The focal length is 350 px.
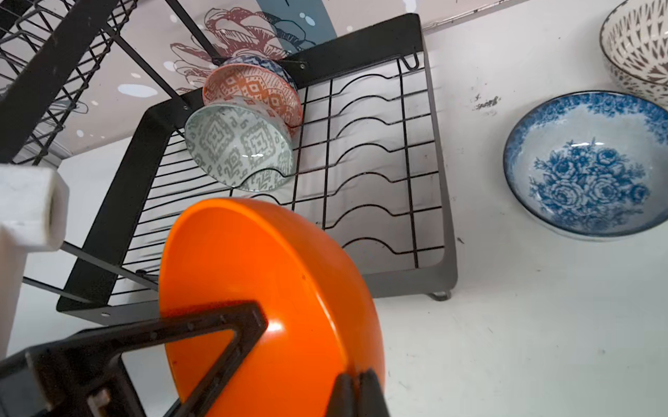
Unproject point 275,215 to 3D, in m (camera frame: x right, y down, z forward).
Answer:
(-0.019, 0.002, 0.117)

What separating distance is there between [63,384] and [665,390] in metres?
0.32

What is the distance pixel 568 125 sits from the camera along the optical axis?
28.1 centimetres

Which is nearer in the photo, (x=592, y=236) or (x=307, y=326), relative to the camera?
(x=307, y=326)

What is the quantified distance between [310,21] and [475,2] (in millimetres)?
235

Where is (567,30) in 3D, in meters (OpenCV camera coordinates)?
(0.260, -0.186, 0.365)

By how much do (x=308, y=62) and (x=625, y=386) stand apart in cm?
42.0

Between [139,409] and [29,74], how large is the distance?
17.4cm

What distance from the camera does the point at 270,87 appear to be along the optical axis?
1.298ft

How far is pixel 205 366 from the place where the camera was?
178 mm

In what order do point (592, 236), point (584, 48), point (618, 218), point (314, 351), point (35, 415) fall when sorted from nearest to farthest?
point (35, 415), point (314, 351), point (592, 236), point (618, 218), point (584, 48)

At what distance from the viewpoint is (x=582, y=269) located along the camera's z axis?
10.31 inches

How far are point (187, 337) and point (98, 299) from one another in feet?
1.07

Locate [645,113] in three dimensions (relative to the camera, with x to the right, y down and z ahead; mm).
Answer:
(230, -65, 243)

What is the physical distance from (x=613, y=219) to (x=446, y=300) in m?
0.14

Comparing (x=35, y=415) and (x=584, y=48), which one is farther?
(x=584, y=48)

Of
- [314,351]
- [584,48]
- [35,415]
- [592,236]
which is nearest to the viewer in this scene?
[35,415]

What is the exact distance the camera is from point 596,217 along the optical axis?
261 mm

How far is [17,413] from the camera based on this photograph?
0.12 metres

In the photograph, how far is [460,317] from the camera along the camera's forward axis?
0.28 m

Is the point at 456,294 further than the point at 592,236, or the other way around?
the point at 456,294

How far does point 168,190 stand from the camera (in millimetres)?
503

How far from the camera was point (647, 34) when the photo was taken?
0.29 metres
